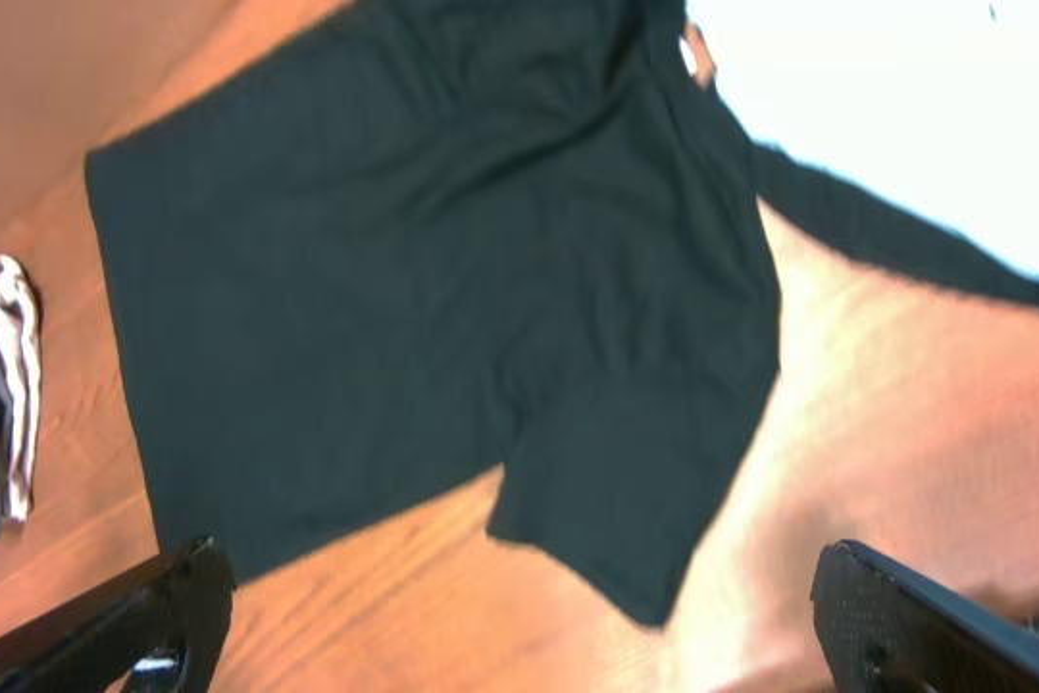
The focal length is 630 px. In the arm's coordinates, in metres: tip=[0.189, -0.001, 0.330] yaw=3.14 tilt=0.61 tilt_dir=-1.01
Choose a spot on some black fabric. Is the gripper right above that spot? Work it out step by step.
Black fabric: pixel (439, 270)
Where the gripper would land: (702, 434)
Error right in the picture: about -0.203 m
Error up in the picture: about 0.125 m
Picture right, in the arm's axes = (cos(yaw), sin(yaw)) = (cos(3.14), sin(3.14)) = (-1.000, 0.002)
Picture up, in the arm's axes = (-sin(yaw), cos(yaw)) = (-0.002, -1.000)
Move = error right * picture right + error up * picture up = -0.203 * (-1.000, 0.002) + 0.125 * (-0.002, -1.000) = (0.203, -0.125) m
New position = tip + move = (0.189, -0.001) + (0.203, -0.125) = (0.392, -0.126) m
Length of the move = sqrt(0.203^2 + (-0.125)^2) = 0.238 m
Lined up (within 0.02 m)? 0.238 >= 0.02, so no
